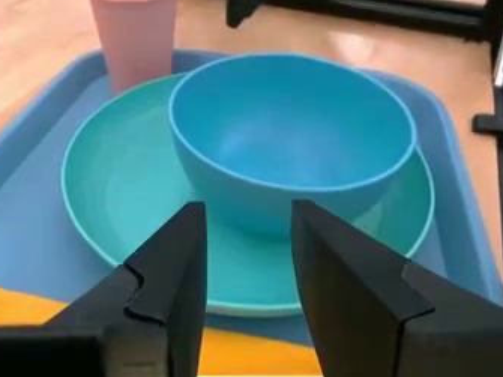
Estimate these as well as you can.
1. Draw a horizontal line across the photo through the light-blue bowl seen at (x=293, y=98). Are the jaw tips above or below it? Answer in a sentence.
The jaw tips appear below the light-blue bowl seen at (x=293, y=98) in the photo.
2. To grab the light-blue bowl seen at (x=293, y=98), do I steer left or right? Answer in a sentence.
Relative to the end effector, the light-blue bowl seen at (x=293, y=98) falls on the right.
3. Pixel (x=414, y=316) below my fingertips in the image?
Yes.
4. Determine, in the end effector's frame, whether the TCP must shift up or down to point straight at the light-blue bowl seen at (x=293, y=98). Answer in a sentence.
For pointing at the light-blue bowl seen at (x=293, y=98), the required vertical shift in the gripper frame is down.
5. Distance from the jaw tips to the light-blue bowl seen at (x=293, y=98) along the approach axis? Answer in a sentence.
Along where the gripper points, the separation between its tips and the light-blue bowl seen at (x=293, y=98) is 25.0 cm.
